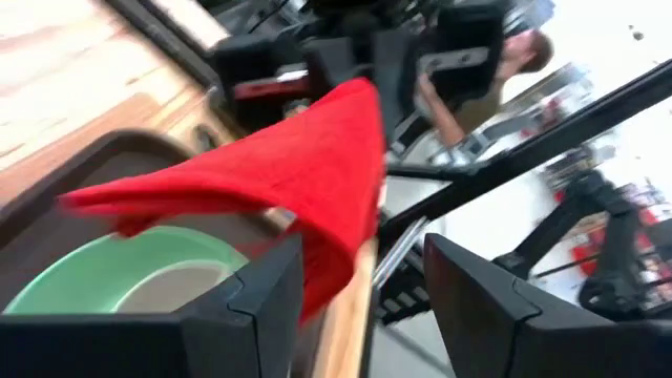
In this image, the green plate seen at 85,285 sits on the gripper's left.
To aim directly at the green plate, the end effector must shift, in its own camera frame, down.
Measured left/right from the fingertips, the dark tray seen at 43,232 sits 29.0 cm left.
Along the tool axis, the green plate sits beyond the tool tip by 16.3 cm.
Projected onto the approach axis, the distance from the fingertips to the dark tray seen at 43,232 comes to 18.8 cm.
